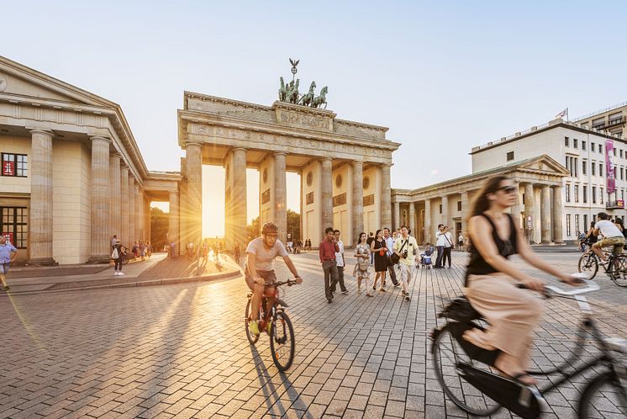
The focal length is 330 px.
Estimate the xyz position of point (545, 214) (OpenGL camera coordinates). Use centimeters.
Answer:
(3115, -62, -4450)

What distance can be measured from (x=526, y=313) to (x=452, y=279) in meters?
10.7

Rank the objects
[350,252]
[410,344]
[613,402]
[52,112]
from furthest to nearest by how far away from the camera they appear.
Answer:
[350,252]
[52,112]
[410,344]
[613,402]

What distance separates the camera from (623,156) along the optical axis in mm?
57375

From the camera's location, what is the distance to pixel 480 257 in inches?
115

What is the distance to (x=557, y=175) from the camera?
4488 cm

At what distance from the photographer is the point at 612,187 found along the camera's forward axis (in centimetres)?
5294

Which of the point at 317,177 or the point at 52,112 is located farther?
the point at 317,177

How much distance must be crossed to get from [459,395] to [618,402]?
1381mm

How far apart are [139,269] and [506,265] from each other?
1955cm

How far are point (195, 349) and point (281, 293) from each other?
188 inches

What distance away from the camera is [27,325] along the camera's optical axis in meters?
6.79

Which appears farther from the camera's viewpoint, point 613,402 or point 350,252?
point 350,252

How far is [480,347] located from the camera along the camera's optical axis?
2.92 m

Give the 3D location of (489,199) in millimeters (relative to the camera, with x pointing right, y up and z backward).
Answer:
(1581, 87, -2971)

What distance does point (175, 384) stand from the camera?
3.90m

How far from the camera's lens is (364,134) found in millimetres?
46156

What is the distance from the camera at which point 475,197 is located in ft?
10.1

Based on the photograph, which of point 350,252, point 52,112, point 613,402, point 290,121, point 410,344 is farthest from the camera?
point 290,121

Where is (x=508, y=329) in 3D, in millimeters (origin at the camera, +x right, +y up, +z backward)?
(1572, -964, -2662)

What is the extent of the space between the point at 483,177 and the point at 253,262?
144 feet

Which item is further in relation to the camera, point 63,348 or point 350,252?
point 350,252

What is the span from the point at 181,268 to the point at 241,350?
14809 mm
